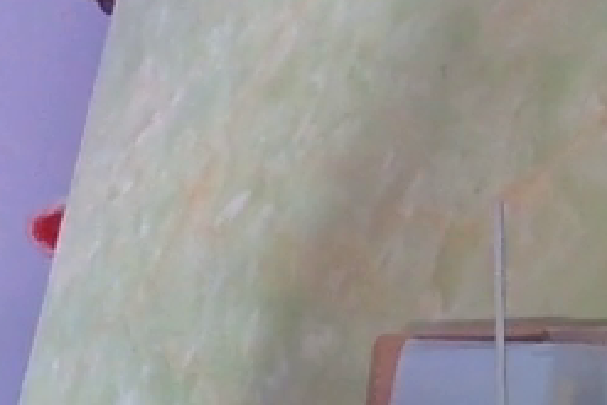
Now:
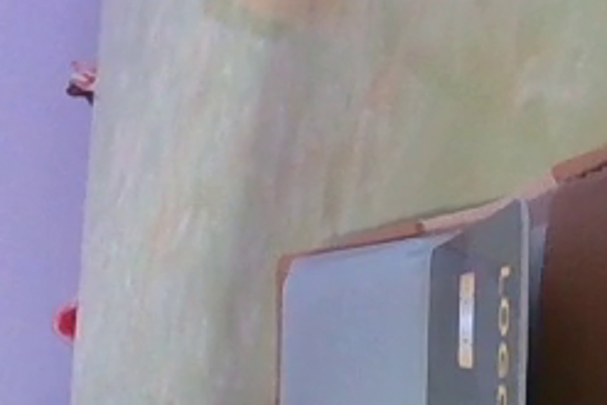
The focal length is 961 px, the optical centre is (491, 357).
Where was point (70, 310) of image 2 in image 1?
[50, 219]
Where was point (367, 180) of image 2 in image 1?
[494, 272]
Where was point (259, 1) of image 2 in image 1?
[372, 28]
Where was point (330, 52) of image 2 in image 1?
[463, 127]
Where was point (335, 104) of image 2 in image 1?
[463, 181]
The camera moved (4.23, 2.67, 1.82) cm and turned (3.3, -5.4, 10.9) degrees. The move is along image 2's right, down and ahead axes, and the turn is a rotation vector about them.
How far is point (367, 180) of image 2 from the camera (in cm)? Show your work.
Same point in image 1: (494, 272)
Lens distortion: small
With the camera's turn undone = (494, 272) rotated by (-3.3, 5.4, -10.9) degrees = (573, 319)
Shift in x = 573 - 367 = 206 px
Pixels from centre = 573 - 491 = 82 px
Depth = (focal length * move right - pixels from centre * move ahead) / shift = (961 * 4.23 - 82 * 1.82) / 206 = (4065.03 - 149.24) / 206 = 3915.79 / 206 = 19.0 cm
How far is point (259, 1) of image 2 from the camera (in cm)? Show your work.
Same point in image 1: (372, 28)
Lens distortion: small
With the camera's turn undone = (372, 28) rotated by (-3.3, 5.4, -10.9) degrees = (411, 110)
Shift in x = 411 - 259 = 152 px
Pixels from centre = 411 - 491 = -80 px
Depth = (focal length * move right - pixels from centre * move ahead) / shift = (961 * 4.23 - (-80) * 1.82) / 152 = (4065.03 - (-145.6)) / 152 = 4210.63 / 152 = 27.7 cm
